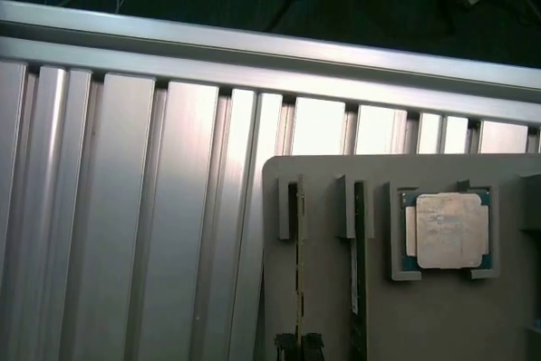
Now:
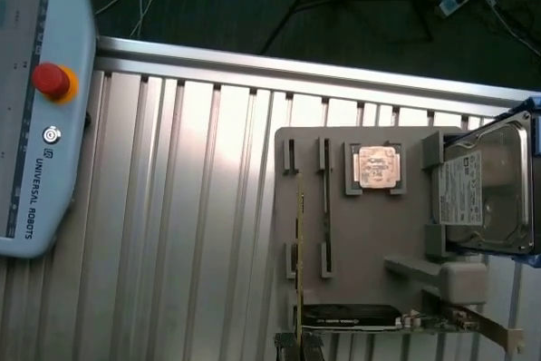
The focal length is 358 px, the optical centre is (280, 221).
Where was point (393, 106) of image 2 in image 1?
[470, 118]
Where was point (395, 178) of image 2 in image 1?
[481, 250]
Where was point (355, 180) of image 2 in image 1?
[409, 254]
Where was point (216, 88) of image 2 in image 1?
[160, 85]
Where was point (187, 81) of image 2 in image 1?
[108, 73]
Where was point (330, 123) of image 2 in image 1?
[361, 149]
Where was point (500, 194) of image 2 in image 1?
out of view
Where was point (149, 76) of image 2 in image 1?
[43, 65]
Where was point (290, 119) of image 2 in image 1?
[290, 138]
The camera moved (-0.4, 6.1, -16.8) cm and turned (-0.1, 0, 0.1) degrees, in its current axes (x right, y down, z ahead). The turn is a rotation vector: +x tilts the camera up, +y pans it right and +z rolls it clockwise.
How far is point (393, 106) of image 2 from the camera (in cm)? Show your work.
Same point in image 1: (470, 118)
Lens distortion: small
Corrected for the turn = (470, 118) rotated by (0.1, 0, -0.1) degrees = (470, 117)
Shift in x = 470 − 393 = 77 px
Pixels from centre = 470 − 280 = 190 px
Depth = (focal length × move right − pixels from centre × move ahead) ÷ shift = (358 × (-0.4) − 190 × (-16.8)) ÷ 77 = (-143.2 − (-3192)) ÷ 77 = 3048.8 ÷ 77 = 39.6 cm
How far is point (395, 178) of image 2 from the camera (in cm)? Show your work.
Same point in image 1: (481, 250)
Lens distortion: small
Corrected for the turn = (481, 250) rotated by (0.1, 0, -0.1) degrees = (481, 249)
Shift in x = 481 − 395 = 86 px
Pixels from centre = 481 − 280 = 201 px
Depth = (focal length × move right − pixels from centre × move ahead) ÷ shift = (358 × (-0.4) − 201 × (-16.8)) ÷ 86 = (-143.2 − (-3376.8)) ÷ 86 = 3233.6 ÷ 86 = 37.6 cm
